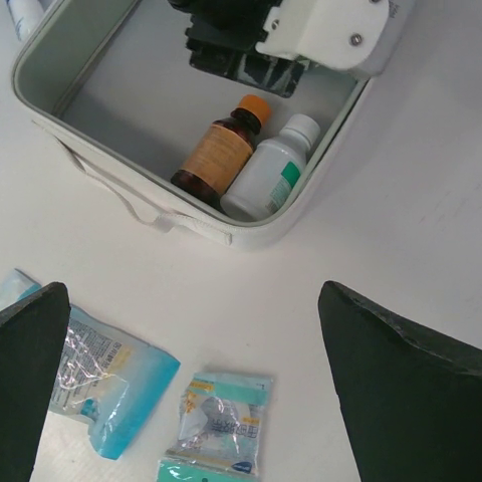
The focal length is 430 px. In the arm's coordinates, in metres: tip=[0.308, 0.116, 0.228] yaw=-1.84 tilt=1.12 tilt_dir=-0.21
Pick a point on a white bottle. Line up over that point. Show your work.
White bottle: pixel (261, 188)
Spot straight below the gripper: (225, 319)
Offset right in the image ≈ 0.032 m
Offset up in the image ≈ 0.099 m
Image right, in the arm's axes = (cos(yaw), sin(yaw)) = (cos(-1.84), sin(-1.84)) = (-0.266, -0.964)
Image up, in the arm's axes = (-sin(yaw), cos(yaw)) = (0.964, -0.266)
Move = offset right × image right + offset up × image up = 0.032 × (-0.266, -0.964) + 0.099 × (0.964, -0.266) = (0.087, -0.057) m
New position = tip + move = (0.308, 0.116) + (0.087, -0.057) = (0.395, 0.059) m
Distance to move = √(0.087² + (-0.057)²) = 0.104 m
Lined up to begin with (within 0.02 m)? 0.104 ≥ 0.02, so no
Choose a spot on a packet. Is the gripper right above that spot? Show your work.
Packet: pixel (211, 456)
Spot straight below the gripper: (225, 319)
Offset right in the image ≈ -0.013 m
Offset up in the image ≈ -0.104 m
Image right, in the arm's axes = (cos(yaw), sin(yaw)) = (cos(-1.84), sin(-1.84)) = (-0.266, -0.964)
Image up, in the arm's axes = (-sin(yaw), cos(yaw)) = (0.964, -0.266)
Move = offset right × image right + offset up × image up = -0.013 × (-0.266, -0.964) + (-0.104) × (0.964, -0.266) = (-0.097, 0.040) m
New position = tip + move = (0.308, 0.116) + (-0.097, 0.040) = (0.211, 0.156) m
Distance to move = √((-0.097)² + 0.040²) = 0.105 m
Lined up (within 0.02 m)? 0.105 ≥ 0.02, so no
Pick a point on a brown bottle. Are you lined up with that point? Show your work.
Brown bottle: pixel (214, 165)
Spot straight below the gripper: (225, 319)
Offset right in the image ≈ -0.004 m
Offset up in the image ≈ 0.120 m
Image right, in the arm's axes = (cos(yaw), sin(yaw)) = (cos(-1.84), sin(-1.84)) = (-0.266, -0.964)
Image up, in the arm's axes = (-sin(yaw), cos(yaw)) = (0.964, -0.266)
Move = offset right × image right + offset up × image up = -0.004 × (-0.266, -0.964) + 0.120 × (0.964, -0.266) = (0.117, -0.028) m
New position = tip + move = (0.308, 0.116) + (0.117, -0.028) = (0.425, 0.088) m
Distance to move = √(0.117² + (-0.028)²) = 0.120 m
Lined up (within 0.02 m)? 0.120 ≥ 0.02, so no
